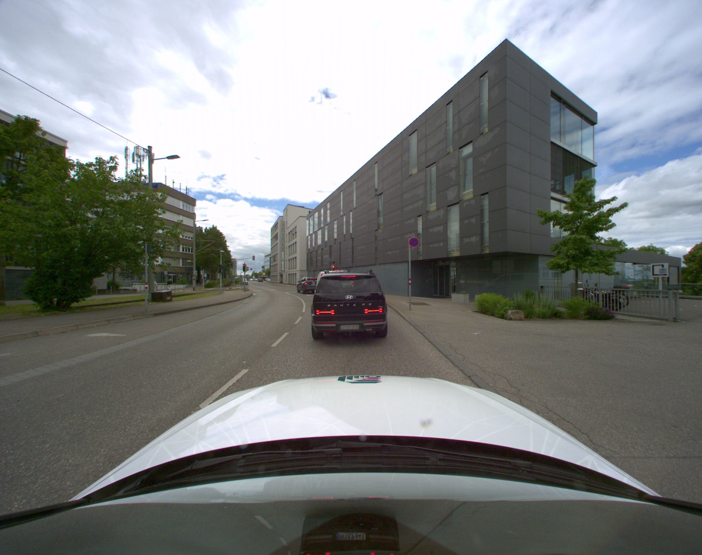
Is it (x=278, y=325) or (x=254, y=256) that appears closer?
(x=278, y=325)

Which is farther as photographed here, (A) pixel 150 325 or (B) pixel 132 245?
(B) pixel 132 245

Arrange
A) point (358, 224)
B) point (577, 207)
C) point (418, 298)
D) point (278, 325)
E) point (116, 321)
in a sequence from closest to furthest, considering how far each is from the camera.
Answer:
point (278, 325) < point (116, 321) < point (577, 207) < point (418, 298) < point (358, 224)

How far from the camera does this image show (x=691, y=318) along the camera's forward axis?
10.3 m

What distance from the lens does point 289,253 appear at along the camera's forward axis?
65253mm

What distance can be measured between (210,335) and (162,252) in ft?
27.6

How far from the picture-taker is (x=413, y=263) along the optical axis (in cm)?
2085

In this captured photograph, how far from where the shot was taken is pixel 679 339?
6.26 m

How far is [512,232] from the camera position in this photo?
43.1ft

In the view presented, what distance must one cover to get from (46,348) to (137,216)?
8040 mm

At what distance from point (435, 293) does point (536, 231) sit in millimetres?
8930

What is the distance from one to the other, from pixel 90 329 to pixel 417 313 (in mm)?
10909

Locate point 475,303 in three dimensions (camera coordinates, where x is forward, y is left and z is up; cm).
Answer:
(1083, -495, -111)

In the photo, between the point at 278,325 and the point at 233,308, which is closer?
the point at 278,325

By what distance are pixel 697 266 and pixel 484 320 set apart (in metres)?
61.7

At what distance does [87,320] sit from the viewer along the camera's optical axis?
8.94 m

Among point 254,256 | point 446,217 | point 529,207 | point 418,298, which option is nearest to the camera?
point 529,207

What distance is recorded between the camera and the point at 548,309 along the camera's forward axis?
394 inches

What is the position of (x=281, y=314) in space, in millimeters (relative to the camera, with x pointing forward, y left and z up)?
(11401, 3232, -1662)

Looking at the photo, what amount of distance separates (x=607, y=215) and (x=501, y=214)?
4.49m

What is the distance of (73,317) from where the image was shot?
963cm

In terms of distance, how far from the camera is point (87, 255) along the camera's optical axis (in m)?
12.0

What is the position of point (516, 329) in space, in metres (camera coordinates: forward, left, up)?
(7.13, -4.36, -1.44)
